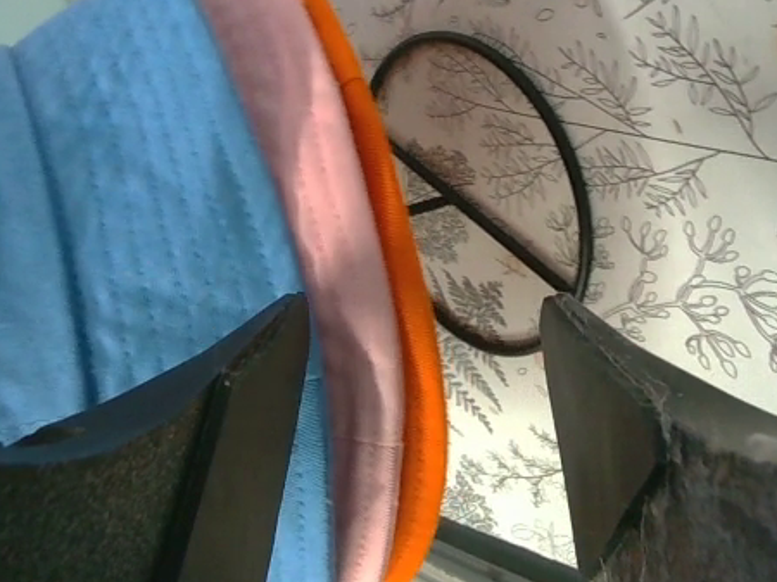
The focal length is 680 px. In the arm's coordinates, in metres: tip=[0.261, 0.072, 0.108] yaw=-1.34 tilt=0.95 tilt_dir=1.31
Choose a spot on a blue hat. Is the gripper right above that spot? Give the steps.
Blue hat: at (80, 227)
Going straight down, the gripper lands at: (687, 176)
Offset right in the image ~ -0.058 m
Offset up in the image ~ 0.013 m (measured in the arm's xy plane; from this camera angle, the point appears below the landing spot)
Image right, in the arm's axes = (cos(yaw), sin(yaw)) = (cos(-1.34), sin(-1.34)) = (0.229, -0.973)
Image up, in the arm's axes = (-sin(yaw), cos(yaw)) = (0.973, 0.229)
Move = offset right * image right + offset up * image up = -0.058 * (0.229, -0.973) + 0.013 * (0.973, 0.229) = (-0.001, 0.059) m
Goal = tip + move = (0.261, 0.072) + (-0.001, 0.059) = (0.260, 0.131) m
Distance to move = sqrt((-0.001)**2 + 0.059**2) = 0.059 m
Lined up (within 0.02 m)? 0.059 >= 0.02, so no
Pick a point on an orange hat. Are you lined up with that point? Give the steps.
Orange hat: at (425, 417)
Going straight down, the gripper lands at: (687, 176)
Offset right in the image ~ 0.003 m
Offset up in the image ~ -0.031 m
Image right, in the arm's axes = (cos(yaw), sin(yaw)) = (cos(-1.34), sin(-1.34)) = (0.229, -0.973)
Image up, in the arm's axes = (-sin(yaw), cos(yaw)) = (0.973, 0.229)
Move = offset right * image right + offset up * image up = 0.003 * (0.229, -0.973) + (-0.031) * (0.973, 0.229) = (-0.029, -0.010) m
Goal = tip + move = (0.261, 0.072) + (-0.029, -0.010) = (0.232, 0.062) m
Distance to move = sqrt((-0.029)**2 + (-0.010)**2) = 0.031 m
Lined up (within 0.02 m)? 0.031 >= 0.02, so no
